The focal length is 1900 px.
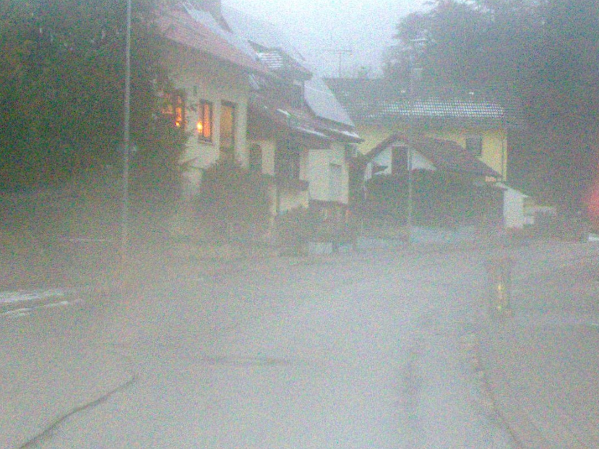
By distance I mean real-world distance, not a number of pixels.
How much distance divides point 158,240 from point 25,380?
28525 mm

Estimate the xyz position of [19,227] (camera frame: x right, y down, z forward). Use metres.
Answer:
(-5.19, 0.06, 35.14)

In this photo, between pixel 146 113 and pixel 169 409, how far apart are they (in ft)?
104

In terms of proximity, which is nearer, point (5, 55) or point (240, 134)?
point (5, 55)

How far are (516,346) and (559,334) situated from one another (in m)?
1.15

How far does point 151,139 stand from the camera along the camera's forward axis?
146 feet

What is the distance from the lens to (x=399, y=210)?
245 ft

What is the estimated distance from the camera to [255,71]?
62.3 meters

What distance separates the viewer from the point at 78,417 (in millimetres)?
13480

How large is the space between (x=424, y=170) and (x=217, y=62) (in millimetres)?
19181

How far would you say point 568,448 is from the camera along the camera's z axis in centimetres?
1197

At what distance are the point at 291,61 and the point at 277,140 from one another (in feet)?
22.0

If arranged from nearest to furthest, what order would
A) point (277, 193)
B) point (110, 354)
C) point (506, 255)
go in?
point (110, 354), point (506, 255), point (277, 193)

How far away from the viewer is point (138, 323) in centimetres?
2448

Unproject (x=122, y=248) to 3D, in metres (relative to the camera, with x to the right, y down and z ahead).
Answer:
(-3.93, 0.52, 42.10)

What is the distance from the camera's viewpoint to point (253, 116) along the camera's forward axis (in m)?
62.1

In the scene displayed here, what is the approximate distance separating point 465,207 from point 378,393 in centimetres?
6389

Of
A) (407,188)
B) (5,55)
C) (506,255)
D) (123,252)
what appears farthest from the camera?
(407,188)

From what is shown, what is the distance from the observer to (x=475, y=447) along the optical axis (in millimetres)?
12095

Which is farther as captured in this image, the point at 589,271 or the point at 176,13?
the point at 589,271

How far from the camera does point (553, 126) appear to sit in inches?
2229

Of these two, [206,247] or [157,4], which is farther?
[206,247]

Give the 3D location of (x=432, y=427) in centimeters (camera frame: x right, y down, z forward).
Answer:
(91, 137, 1289)
